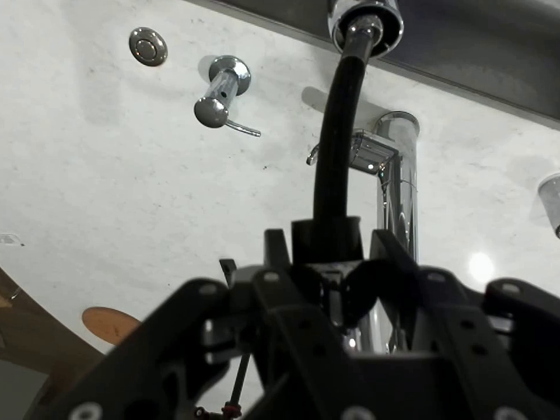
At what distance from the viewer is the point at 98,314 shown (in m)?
1.025

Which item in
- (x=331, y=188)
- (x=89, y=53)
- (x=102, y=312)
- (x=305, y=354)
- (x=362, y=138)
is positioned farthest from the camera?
(x=102, y=312)

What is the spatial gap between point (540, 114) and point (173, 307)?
507mm

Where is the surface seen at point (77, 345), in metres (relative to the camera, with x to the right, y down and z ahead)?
(-1.763, 1.185, 3.615)

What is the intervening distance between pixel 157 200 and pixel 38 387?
4.428 m

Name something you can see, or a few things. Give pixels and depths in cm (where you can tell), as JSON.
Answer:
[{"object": "soap dispenser", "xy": [221, 94], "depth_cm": 45.8}, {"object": "nozzle", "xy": [339, 16]}, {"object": "black collar", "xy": [303, 241], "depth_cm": 16.4}]

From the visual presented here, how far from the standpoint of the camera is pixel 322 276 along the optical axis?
0.151 meters

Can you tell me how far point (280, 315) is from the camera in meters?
0.101

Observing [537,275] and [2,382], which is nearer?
[537,275]

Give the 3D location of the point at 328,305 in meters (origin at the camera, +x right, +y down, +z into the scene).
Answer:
(0.016, 0.033, 0.147)

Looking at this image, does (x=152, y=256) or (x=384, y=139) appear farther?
(x=152, y=256)

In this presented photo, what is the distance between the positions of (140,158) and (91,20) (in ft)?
0.671

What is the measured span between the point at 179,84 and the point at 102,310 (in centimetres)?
69.5

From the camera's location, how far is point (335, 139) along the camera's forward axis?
18.0 cm

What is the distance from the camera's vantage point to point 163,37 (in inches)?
19.26

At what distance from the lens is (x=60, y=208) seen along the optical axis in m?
0.758

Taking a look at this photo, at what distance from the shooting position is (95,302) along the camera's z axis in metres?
0.990

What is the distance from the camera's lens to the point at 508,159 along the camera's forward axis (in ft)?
1.715
